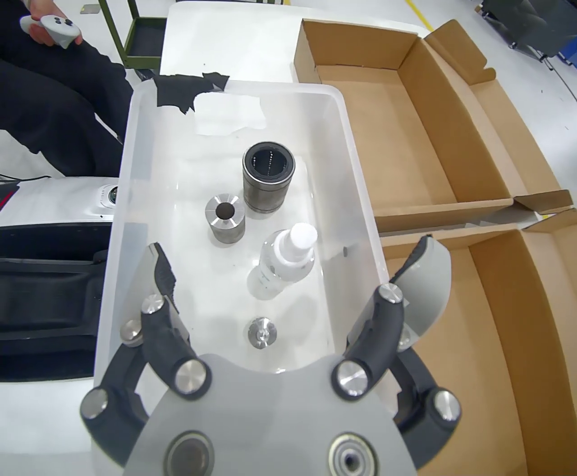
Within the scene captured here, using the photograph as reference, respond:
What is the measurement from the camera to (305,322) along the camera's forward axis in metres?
0.232

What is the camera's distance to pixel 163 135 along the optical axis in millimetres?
236

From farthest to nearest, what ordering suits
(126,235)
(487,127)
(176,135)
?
(487,127)
(176,135)
(126,235)

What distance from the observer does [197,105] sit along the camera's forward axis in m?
0.211

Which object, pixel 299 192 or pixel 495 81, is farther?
pixel 495 81

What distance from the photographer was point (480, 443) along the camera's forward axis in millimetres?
203

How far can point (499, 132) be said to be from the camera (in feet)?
1.249

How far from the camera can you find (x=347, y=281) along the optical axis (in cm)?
20.2

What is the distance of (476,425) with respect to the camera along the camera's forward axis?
8.26 inches

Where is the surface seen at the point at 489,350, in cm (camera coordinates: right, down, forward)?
(25.8, 15.0, 24.0)

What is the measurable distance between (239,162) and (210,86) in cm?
10.0

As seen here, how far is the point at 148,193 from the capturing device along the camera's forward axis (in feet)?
0.683

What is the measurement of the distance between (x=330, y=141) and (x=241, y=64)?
0.245 meters

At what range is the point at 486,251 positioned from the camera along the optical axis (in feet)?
0.850

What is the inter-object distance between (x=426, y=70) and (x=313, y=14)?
0.887 ft

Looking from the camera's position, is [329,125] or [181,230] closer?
[329,125]

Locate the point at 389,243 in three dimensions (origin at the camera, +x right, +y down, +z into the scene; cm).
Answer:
(10.1, 1.3, 19.9)

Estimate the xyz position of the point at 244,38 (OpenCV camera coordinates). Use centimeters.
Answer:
(-6.6, -34.4, 37.0)

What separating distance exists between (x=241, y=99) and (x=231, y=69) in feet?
0.618

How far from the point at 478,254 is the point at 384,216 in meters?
0.176

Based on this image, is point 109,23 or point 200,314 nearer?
point 200,314

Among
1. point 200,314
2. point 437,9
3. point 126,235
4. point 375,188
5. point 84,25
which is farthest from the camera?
point 437,9

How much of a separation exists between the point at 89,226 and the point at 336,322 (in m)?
0.550
